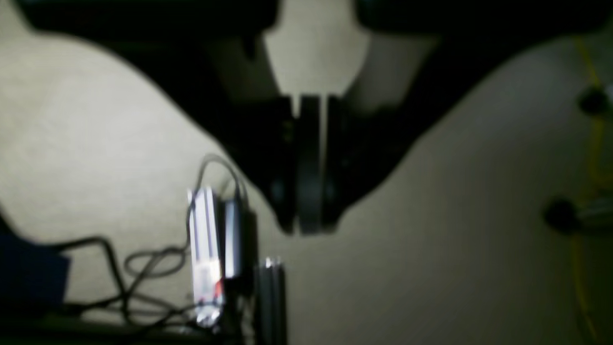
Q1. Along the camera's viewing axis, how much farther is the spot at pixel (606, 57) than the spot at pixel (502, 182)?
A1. 23.3 centimetres

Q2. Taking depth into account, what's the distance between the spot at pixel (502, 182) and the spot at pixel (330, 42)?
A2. 66.3 centimetres

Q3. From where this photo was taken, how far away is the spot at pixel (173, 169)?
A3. 86.7 centimetres

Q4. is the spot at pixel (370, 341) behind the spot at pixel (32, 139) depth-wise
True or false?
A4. False

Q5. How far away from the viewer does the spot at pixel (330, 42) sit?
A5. 105.6 centimetres

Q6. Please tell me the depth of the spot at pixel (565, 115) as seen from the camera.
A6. 98.7 centimetres

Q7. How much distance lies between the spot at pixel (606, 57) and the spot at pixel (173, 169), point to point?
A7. 144.2 centimetres

